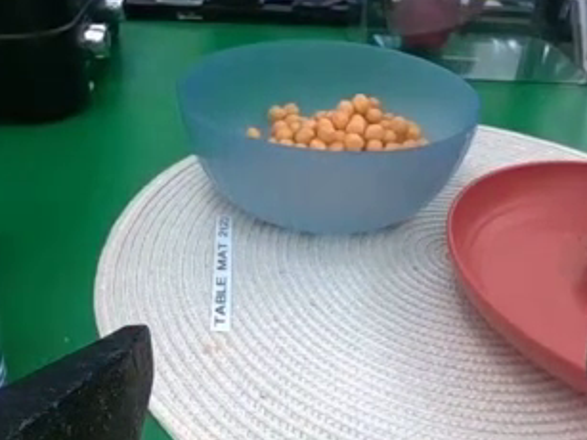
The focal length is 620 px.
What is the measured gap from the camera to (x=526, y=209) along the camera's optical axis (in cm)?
35.9

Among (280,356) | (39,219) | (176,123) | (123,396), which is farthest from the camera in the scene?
(176,123)

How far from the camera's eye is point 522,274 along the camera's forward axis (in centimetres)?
31.8

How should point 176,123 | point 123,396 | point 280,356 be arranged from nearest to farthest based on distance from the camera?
point 123,396
point 280,356
point 176,123

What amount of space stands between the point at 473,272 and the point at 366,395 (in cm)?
9.4

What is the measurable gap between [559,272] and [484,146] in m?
0.163

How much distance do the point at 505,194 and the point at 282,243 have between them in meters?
0.133

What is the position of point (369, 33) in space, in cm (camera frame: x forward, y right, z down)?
(63.6, 7.9, -19.0)

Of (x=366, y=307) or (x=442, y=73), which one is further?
(x=442, y=73)

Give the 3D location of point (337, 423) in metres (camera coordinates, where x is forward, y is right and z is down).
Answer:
(0.242, 0.018, 0.081)

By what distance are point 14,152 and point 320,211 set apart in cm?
23.6

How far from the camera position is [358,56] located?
43.1 cm

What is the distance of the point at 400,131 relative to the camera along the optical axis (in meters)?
0.396

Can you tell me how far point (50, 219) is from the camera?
1.190 feet

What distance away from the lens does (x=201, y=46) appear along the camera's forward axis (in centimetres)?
63.3

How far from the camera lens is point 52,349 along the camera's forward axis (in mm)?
276

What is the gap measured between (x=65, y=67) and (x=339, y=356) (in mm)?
311

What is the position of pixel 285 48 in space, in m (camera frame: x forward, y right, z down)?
(0.427, -0.005, -0.116)

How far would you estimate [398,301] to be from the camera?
306mm

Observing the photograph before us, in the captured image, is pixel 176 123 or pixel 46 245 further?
pixel 176 123

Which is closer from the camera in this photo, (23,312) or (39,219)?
(23,312)

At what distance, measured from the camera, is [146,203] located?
371 millimetres

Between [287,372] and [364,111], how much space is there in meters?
0.203
